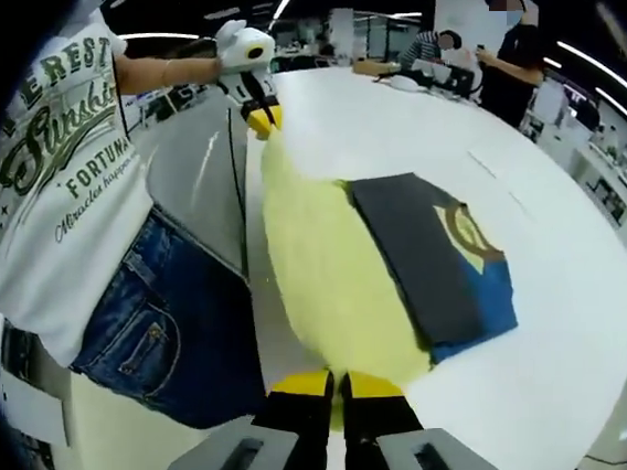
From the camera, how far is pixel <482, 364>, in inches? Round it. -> 8
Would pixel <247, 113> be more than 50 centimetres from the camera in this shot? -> No.
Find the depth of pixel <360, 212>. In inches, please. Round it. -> 14
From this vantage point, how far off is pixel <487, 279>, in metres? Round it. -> 0.26
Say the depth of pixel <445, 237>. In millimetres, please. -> 315
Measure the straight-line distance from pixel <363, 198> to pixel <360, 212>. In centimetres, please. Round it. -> 3
